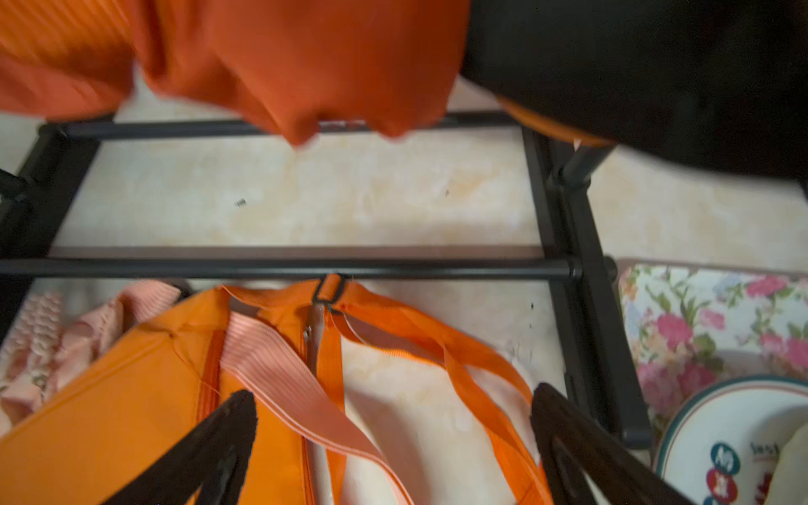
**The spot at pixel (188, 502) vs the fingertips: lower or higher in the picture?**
Lower.

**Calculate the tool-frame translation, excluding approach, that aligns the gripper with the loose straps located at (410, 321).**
Right: 8 mm, down: 70 mm.

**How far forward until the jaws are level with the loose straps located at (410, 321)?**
~120 mm.

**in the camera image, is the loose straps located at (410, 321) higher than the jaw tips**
Yes.

